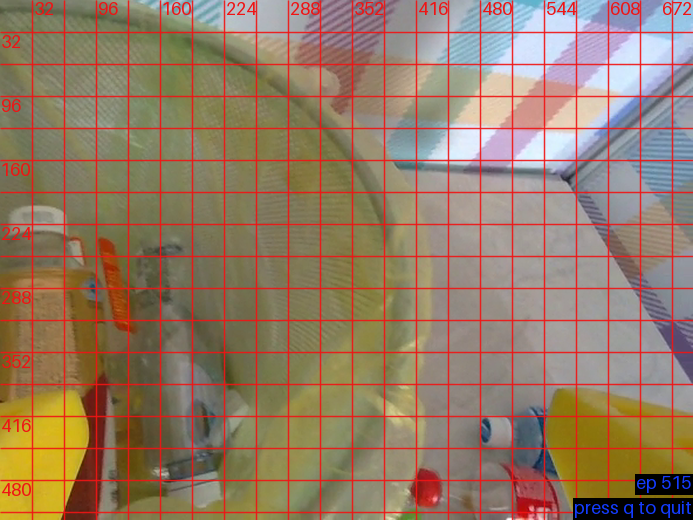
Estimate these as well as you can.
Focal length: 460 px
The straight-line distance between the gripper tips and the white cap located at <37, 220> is 244 mm.
